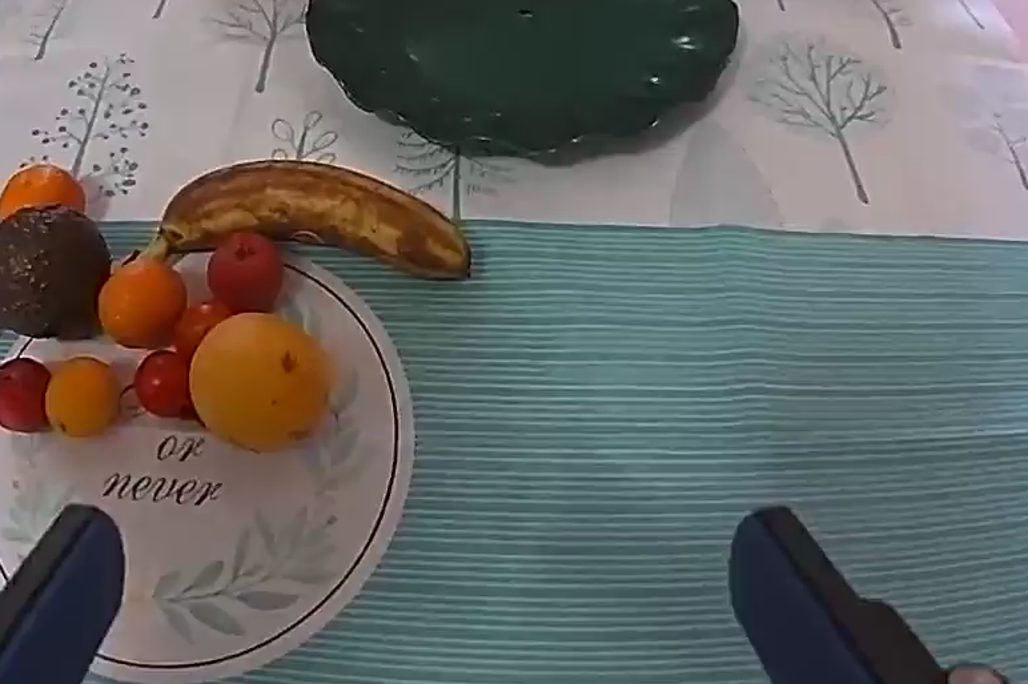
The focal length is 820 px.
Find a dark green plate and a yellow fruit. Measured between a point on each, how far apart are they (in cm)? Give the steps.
Dark green plate: at (530, 21), depth: about 44.5 cm
Yellow fruit: at (257, 377), depth: about 29.6 cm
Difference across the image: about 22.1 cm
Depth difference = 44.5 - 29.6 = 14.9 cm
Distance = sqrt(difference across the image^2 + depth difference^2) = sqrt(22.1^2 + 14.9^2) = 26.7 cm
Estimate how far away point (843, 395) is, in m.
0.319
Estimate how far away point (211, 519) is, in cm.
31.0
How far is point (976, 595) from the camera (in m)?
0.264
